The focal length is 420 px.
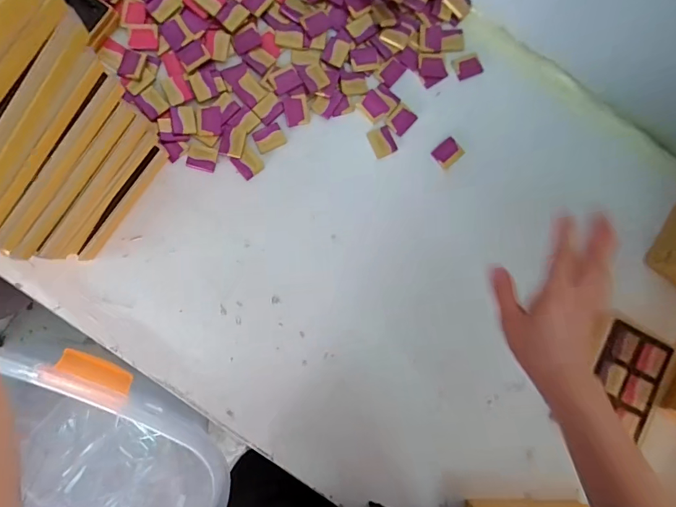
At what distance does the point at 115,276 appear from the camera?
525 millimetres

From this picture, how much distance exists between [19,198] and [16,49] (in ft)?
0.391

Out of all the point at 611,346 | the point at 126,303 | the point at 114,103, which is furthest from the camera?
the point at 611,346

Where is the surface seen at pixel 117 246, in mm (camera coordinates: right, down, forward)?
(-296, -9, 529)

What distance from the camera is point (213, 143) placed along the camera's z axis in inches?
22.00

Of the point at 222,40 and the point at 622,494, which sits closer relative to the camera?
the point at 622,494

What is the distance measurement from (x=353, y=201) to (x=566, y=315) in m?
0.299

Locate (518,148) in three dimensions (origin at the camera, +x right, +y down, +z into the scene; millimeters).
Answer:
(249, -149, 634)

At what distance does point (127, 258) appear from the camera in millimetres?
532

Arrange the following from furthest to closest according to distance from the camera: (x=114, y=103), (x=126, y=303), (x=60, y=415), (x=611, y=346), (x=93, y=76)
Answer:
(x=60, y=415) → (x=611, y=346) → (x=126, y=303) → (x=114, y=103) → (x=93, y=76)

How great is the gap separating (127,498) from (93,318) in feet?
1.730

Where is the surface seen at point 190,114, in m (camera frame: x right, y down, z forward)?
(-0.201, -0.189, 0.548)

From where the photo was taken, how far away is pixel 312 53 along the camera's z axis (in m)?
0.594

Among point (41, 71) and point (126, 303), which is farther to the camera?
point (126, 303)

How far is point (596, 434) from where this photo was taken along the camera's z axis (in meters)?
0.376

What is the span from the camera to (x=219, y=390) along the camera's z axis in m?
0.549

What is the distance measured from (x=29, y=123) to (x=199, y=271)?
12.20 inches

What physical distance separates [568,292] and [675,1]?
2.383ft

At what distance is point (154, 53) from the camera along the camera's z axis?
1.802 ft

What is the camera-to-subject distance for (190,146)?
552 mm

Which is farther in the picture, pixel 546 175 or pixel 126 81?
pixel 546 175

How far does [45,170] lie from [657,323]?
2.672 ft

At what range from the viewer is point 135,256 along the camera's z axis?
535 mm
